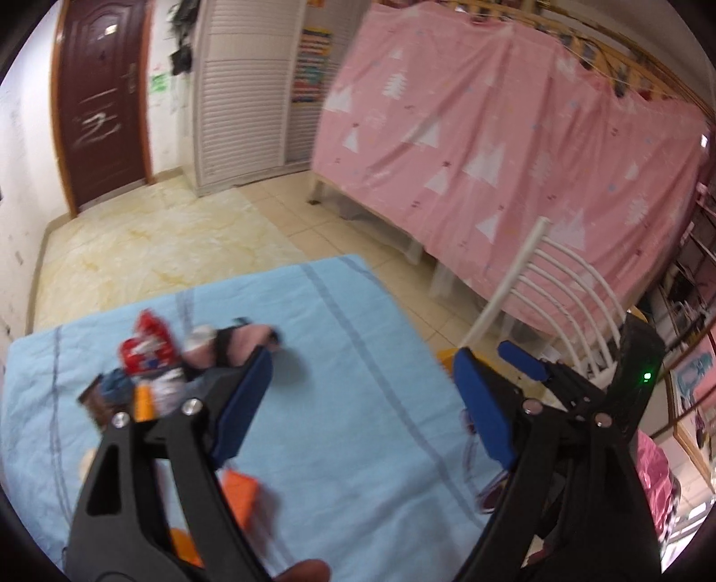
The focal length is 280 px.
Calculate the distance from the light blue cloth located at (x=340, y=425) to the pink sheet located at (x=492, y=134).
1318 millimeters
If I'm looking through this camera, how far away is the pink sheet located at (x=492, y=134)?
1046 millimeters
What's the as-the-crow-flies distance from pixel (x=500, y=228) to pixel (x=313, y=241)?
1057 millimeters
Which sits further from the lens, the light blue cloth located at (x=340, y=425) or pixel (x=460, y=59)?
pixel (x=460, y=59)
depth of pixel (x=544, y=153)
933 millimeters
